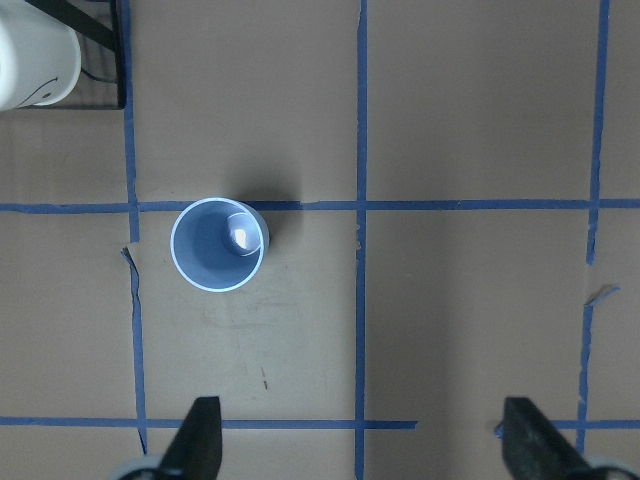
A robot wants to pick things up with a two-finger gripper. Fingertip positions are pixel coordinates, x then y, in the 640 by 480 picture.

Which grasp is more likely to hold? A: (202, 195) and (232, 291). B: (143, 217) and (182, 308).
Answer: A

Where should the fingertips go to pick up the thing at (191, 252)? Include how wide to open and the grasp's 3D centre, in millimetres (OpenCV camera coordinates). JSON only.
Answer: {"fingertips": [[200, 196], [241, 289]], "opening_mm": 90, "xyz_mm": [-91, 1, 415]}

